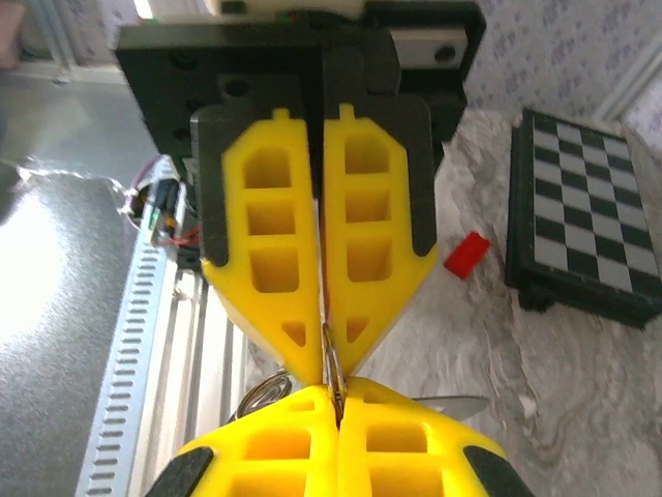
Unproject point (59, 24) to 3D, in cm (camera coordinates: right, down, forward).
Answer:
(-41.0, -33.7, 60.1)

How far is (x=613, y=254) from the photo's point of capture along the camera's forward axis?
510 millimetres

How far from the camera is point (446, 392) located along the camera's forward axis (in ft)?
1.363

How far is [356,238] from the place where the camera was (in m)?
0.092

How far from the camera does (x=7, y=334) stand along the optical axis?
0.390 meters

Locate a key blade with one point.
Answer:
(455,407)

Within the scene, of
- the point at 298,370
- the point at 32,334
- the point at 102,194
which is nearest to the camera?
the point at 298,370

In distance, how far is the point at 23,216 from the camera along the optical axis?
0.469 metres

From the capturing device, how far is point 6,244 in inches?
17.54

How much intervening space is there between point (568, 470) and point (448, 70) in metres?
0.423

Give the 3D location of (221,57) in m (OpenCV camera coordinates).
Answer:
(-0.028, -0.048, 0.100)

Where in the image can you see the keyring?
[331, 364]

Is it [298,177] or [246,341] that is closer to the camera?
[298,177]

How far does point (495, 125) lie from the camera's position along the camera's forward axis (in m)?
0.718

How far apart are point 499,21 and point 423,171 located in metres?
0.728

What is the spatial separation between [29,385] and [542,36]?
2.882ft

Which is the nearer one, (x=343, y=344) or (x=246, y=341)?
(x=343, y=344)

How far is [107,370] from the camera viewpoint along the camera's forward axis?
38.4cm

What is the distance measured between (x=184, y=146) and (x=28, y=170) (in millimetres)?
514
